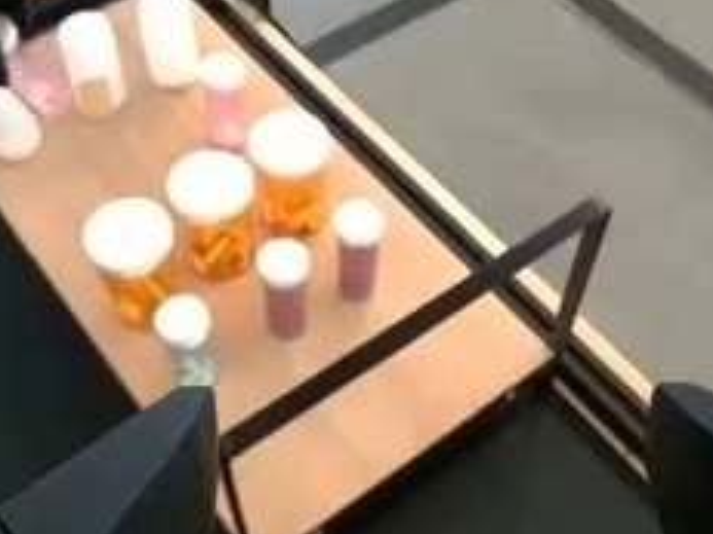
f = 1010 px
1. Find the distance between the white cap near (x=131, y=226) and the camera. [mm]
516 mm.
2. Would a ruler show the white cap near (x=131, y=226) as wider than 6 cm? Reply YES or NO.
NO.
